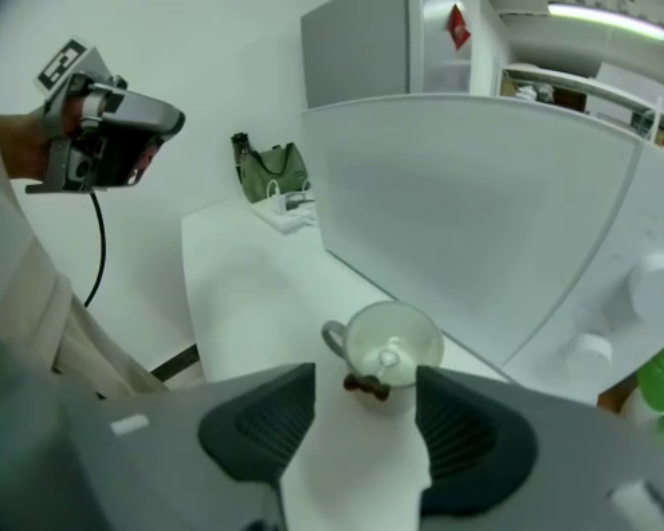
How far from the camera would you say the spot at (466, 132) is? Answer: 109mm.
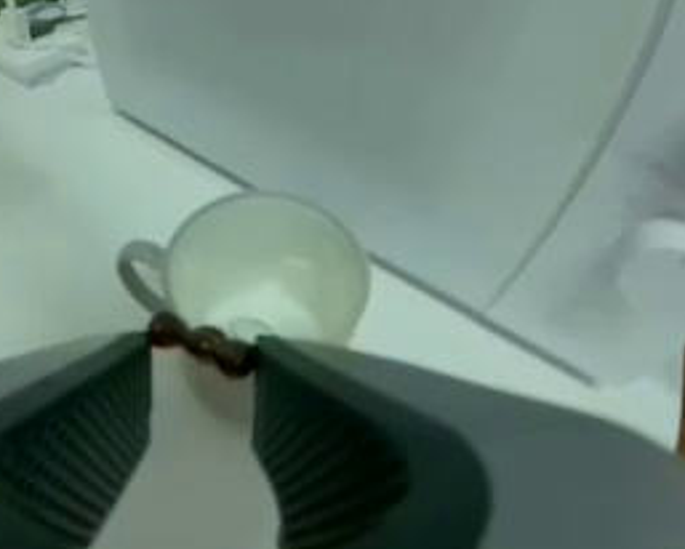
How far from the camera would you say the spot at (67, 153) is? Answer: 287mm.
